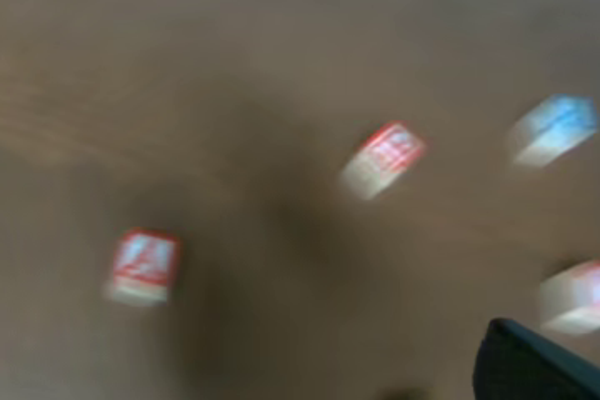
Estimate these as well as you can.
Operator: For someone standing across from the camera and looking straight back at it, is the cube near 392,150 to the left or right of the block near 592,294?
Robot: right
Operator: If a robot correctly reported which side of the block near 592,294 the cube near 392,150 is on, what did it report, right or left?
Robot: left
